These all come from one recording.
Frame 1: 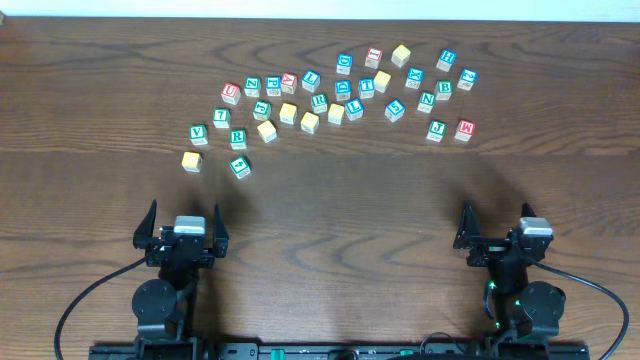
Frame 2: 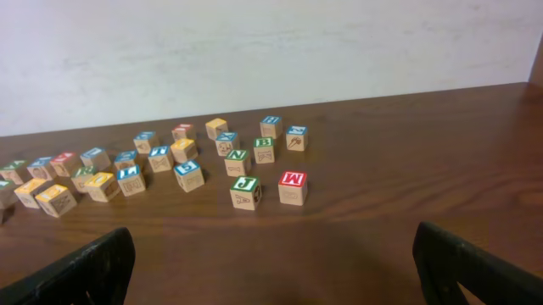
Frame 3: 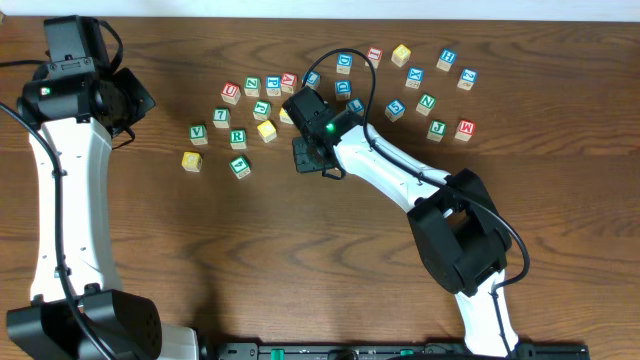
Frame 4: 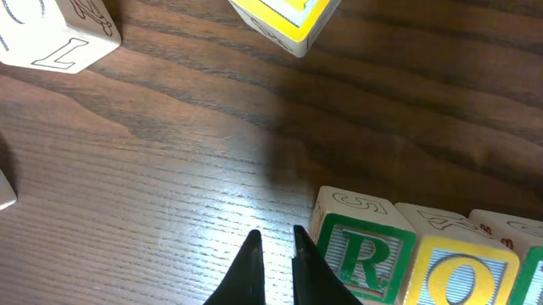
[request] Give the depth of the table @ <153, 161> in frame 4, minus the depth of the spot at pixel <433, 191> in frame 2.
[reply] -21.1 cm
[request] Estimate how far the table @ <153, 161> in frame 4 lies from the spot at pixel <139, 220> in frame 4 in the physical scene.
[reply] 3.1 cm
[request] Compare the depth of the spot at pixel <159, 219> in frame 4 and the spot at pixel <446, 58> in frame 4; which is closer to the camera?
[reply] the spot at pixel <446, 58> in frame 4
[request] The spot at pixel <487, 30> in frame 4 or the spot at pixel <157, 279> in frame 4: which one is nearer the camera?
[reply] the spot at pixel <487, 30> in frame 4
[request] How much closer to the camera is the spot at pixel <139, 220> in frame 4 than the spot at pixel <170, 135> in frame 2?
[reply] 42.6 cm
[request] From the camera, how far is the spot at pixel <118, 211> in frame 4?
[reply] 13.3 cm
